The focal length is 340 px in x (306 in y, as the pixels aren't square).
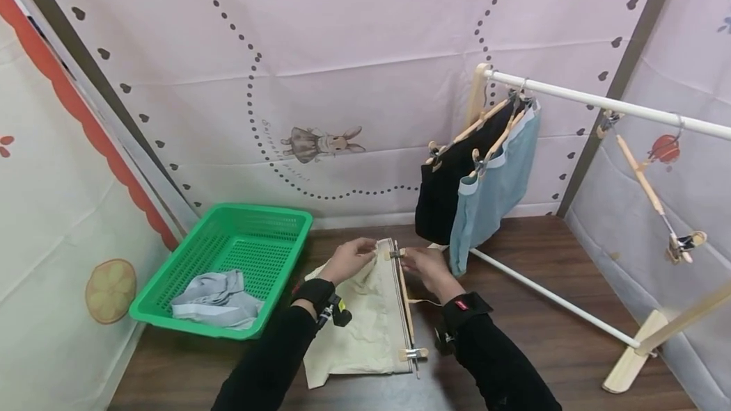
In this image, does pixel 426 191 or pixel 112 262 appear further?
pixel 112 262

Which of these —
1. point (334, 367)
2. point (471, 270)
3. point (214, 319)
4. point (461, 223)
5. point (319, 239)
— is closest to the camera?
point (461, 223)

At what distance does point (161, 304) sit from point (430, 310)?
0.545 meters

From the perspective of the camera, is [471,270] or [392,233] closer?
[471,270]

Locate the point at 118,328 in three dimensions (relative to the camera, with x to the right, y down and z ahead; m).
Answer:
(-0.465, 0.258, 0.622)

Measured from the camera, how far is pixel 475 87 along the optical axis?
546 mm

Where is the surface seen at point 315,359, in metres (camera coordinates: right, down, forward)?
(-0.092, 0.321, 0.617)

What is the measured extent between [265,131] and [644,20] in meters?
0.705

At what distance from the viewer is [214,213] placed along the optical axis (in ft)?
2.732

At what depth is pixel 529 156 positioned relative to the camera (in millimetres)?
684

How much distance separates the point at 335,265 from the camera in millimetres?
589

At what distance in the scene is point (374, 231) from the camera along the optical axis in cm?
89.7

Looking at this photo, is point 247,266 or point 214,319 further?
point 247,266

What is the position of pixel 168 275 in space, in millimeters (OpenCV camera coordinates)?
(-412, 165, 700)

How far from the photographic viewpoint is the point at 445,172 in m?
0.558

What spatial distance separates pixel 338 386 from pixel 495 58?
719 millimetres

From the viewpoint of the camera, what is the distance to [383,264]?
2.367ft

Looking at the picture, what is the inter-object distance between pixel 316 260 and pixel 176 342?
34.9 centimetres

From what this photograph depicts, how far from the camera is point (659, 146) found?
58.4cm

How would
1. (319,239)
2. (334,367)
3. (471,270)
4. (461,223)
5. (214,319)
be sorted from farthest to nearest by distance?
(319,239) → (471,270) → (214,319) → (334,367) → (461,223)

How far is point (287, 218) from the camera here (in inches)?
32.08

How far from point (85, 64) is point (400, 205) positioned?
0.676 meters

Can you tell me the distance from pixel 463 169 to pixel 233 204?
565 millimetres
